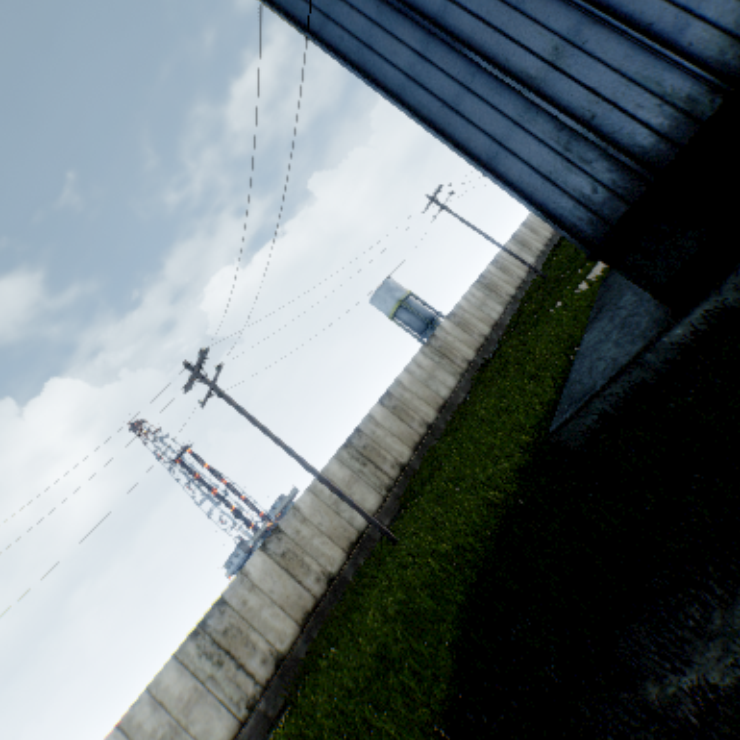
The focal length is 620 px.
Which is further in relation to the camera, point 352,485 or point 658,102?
point 352,485

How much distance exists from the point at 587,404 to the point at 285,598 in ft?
50.4

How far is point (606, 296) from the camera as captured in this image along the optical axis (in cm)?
1609

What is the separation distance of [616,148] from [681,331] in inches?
116

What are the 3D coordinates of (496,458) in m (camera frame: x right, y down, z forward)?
(3.01, 2.07, 16.03)

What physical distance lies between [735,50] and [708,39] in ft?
1.22

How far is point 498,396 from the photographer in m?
23.1

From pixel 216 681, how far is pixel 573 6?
2013 cm

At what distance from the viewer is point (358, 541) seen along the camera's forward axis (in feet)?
85.3

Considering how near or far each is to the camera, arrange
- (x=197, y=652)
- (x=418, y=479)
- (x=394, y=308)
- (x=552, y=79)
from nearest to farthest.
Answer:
(x=552, y=79) < (x=197, y=652) < (x=418, y=479) < (x=394, y=308)

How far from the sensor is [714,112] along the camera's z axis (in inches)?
343

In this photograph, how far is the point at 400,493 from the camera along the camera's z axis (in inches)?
1135

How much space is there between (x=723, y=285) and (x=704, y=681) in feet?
19.9

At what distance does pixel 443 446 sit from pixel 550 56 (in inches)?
738

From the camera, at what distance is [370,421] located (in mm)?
30958

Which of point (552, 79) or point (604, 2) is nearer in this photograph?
point (604, 2)

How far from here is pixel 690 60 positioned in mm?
8744

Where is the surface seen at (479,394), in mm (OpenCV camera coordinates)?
(4925, 984, 29952)

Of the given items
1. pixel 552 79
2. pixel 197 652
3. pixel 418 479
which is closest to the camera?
pixel 552 79

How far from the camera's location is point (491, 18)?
32.6ft

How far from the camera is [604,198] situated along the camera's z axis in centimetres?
998

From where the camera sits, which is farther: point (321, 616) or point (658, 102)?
point (321, 616)

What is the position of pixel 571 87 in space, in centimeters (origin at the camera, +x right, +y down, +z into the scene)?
(310, -445, 967)
